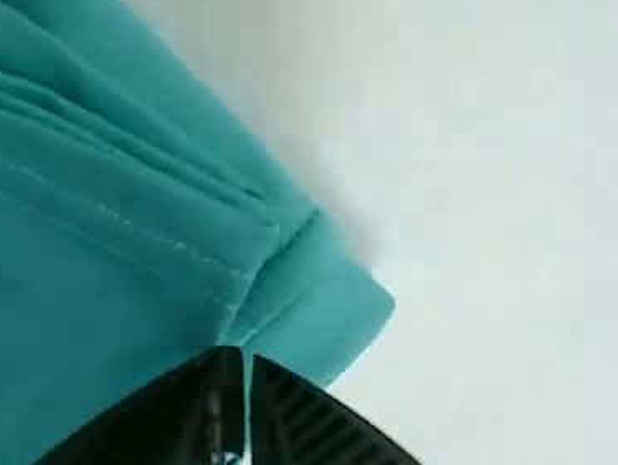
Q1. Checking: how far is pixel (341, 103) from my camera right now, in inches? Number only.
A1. 5.8

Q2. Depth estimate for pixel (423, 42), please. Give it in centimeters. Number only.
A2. 14.8

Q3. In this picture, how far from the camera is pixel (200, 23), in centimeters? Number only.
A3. 13.9

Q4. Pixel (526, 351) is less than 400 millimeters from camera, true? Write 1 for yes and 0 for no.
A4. 1

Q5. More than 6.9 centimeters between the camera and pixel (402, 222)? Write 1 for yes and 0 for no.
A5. 1

